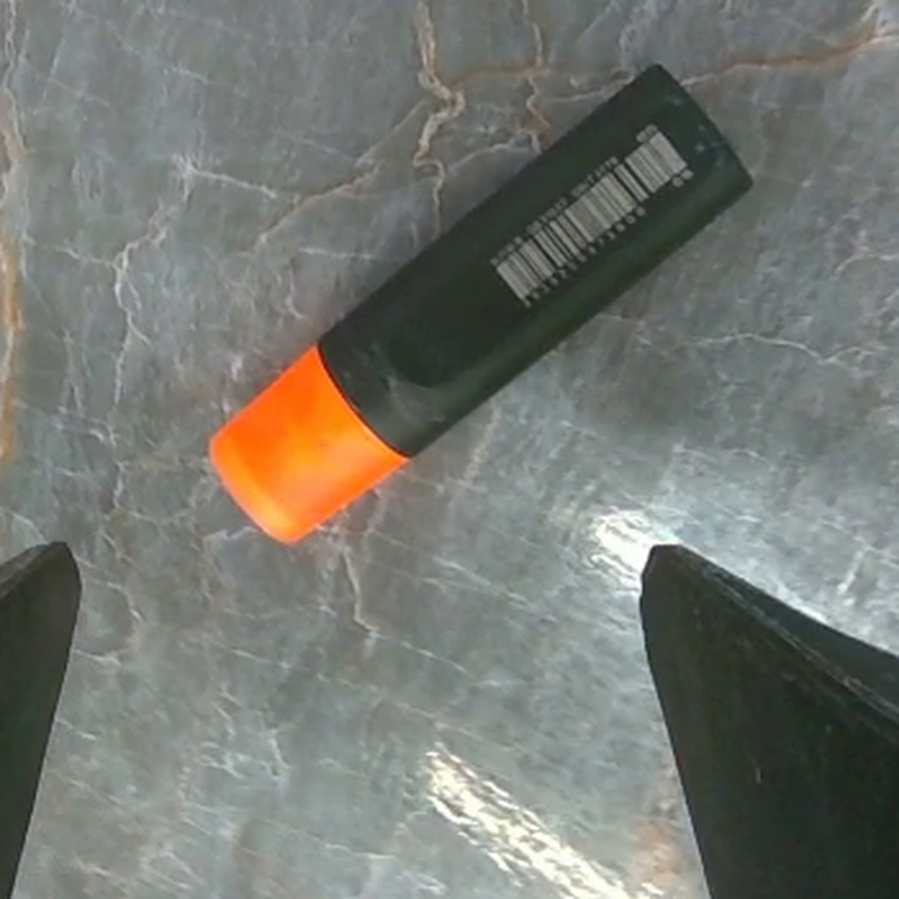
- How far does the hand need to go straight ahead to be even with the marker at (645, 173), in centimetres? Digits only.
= 4
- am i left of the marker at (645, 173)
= Yes
